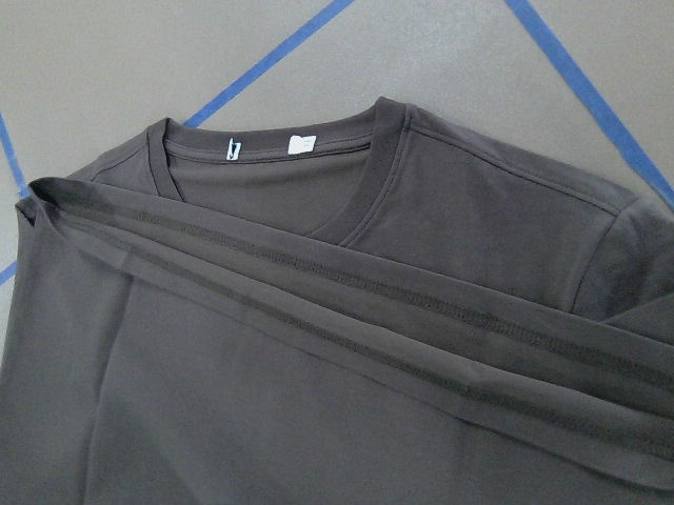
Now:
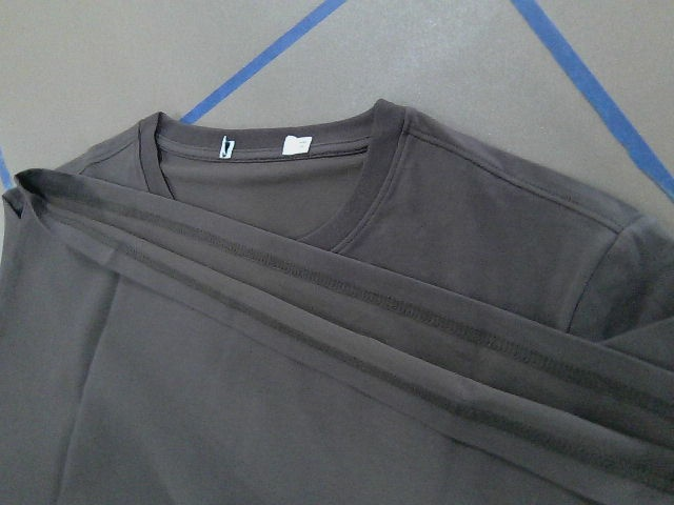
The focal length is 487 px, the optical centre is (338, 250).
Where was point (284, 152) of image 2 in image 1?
[290, 151]
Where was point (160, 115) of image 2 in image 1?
[168, 121]
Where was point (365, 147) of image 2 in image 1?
[368, 144]
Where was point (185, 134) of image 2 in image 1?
[193, 138]
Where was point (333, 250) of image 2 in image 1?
[341, 244]
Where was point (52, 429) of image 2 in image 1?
[72, 430]
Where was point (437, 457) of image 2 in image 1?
[449, 439]
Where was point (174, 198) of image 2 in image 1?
[183, 200]
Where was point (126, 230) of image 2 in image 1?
[139, 234]
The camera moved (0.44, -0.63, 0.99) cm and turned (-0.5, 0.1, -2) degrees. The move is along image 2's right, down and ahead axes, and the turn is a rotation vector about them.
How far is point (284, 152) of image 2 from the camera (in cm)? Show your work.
In image 1: (290, 151)
Lens distortion: small
Corrected for the turn = (290, 151) rotated by (0.5, -0.1, 2) degrees = (293, 145)
Parallax in x = 293 − 284 = 9 px, too small to triangulate
Depth ≈ 31.9 cm
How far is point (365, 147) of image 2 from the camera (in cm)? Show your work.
In image 1: (368, 144)
Lens distortion: small
Corrected for the turn = (368, 144) rotated by (0.5, -0.1, 2) degrees = (371, 141)
Parallax in x = 371 − 365 = 6 px, too small to triangulate
Depth ≈ 30.0 cm
